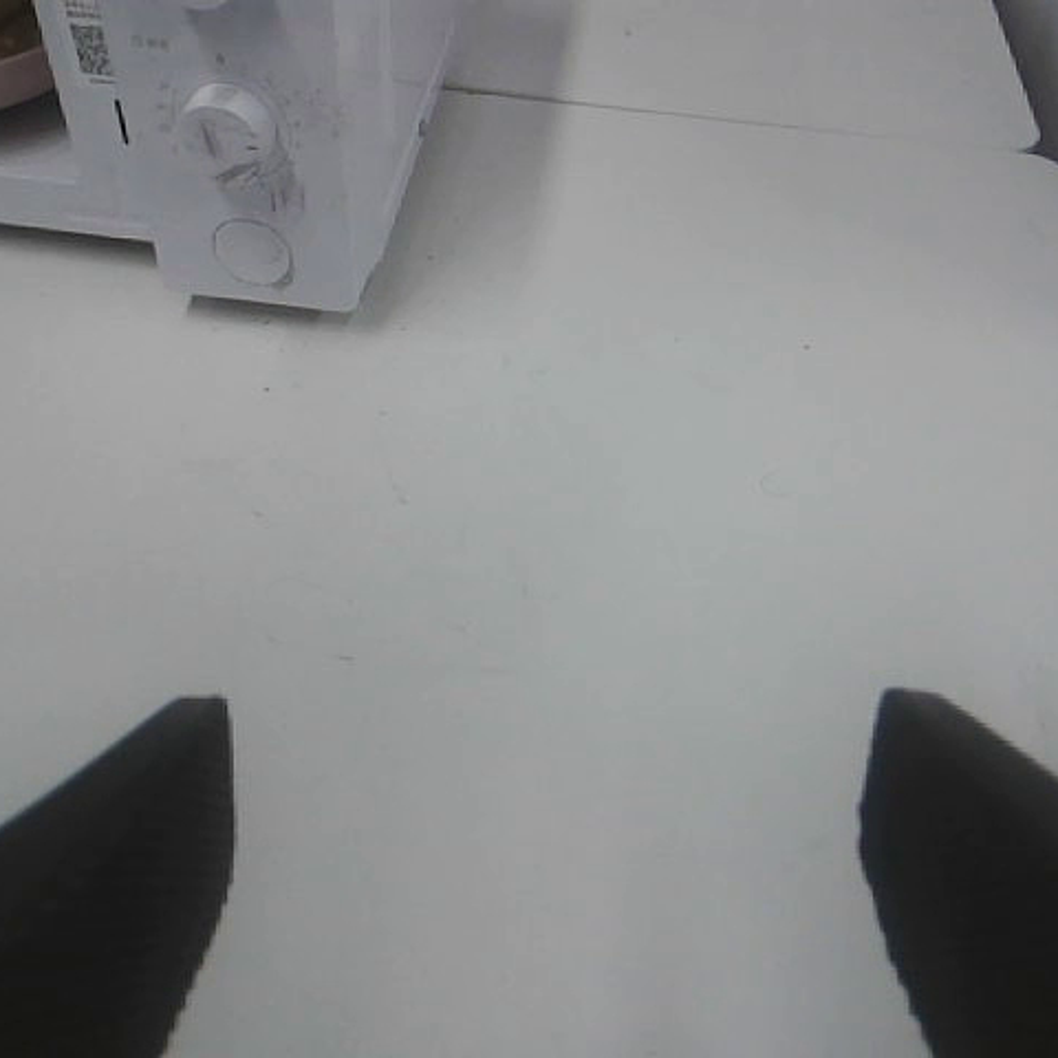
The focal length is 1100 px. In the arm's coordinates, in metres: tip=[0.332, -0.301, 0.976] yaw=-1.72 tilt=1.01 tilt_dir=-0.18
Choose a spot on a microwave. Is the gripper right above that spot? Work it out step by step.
Microwave: at (234, 133)
Going straight down, the gripper lands: below the picture
Error right in the picture ≈ -0.110 m
Error up in the picture ≈ 0.329 m
Picture right, in the arm's axes = (cos(yaw), sin(yaw)) = (cos(-1.72), sin(-1.72)) = (-0.149, -0.989)
Picture up, in the arm's axes = (-sin(yaw), cos(yaw)) = (0.989, -0.149)
Move = error right * picture right + error up * picture up = -0.110 * (-0.149, -0.989) + 0.329 * (0.989, -0.149) = (0.342, 0.060) m
New position = tip + move = (0.332, -0.301) + (0.342, 0.060) = (0.674, -0.241) m
Length of the move = sqrt(0.342^2 + 0.060^2) = 0.347 m
Lined up (within 0.02 m)? 0.347 >= 0.02, so no
